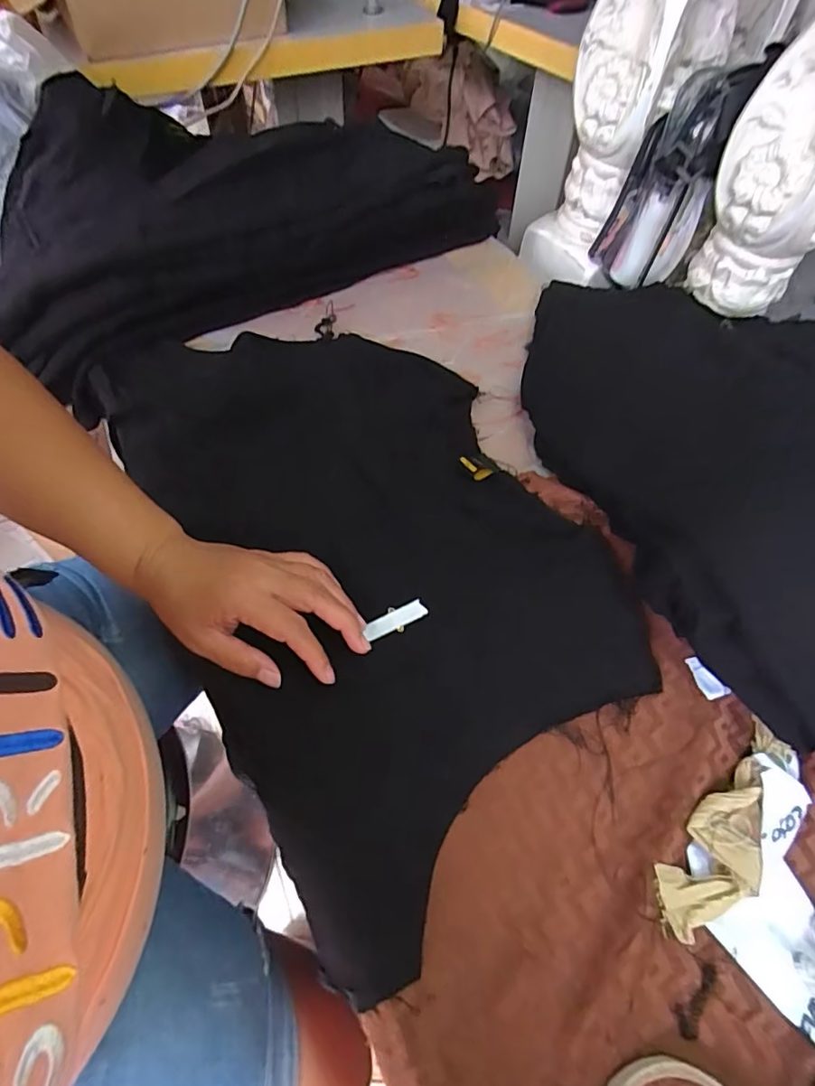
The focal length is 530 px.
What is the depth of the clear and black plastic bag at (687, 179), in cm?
54.5
